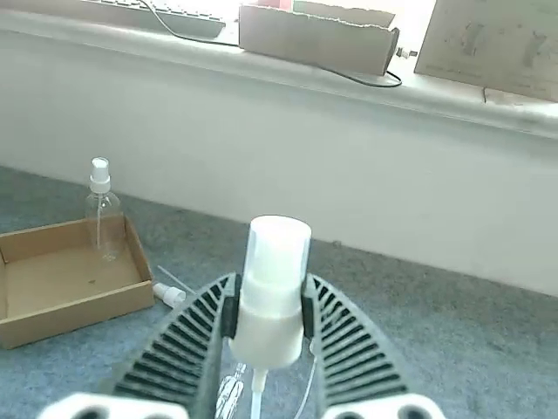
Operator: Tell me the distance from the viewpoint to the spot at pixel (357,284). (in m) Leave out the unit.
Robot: 0.550
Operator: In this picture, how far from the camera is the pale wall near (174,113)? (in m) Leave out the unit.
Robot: 0.561
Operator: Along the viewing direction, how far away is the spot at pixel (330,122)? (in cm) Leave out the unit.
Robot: 51.8
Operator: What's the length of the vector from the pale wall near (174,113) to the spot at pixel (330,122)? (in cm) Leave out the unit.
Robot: 22.2
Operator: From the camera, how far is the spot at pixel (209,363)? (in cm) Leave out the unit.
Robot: 9.1
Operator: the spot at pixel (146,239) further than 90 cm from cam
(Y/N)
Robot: N
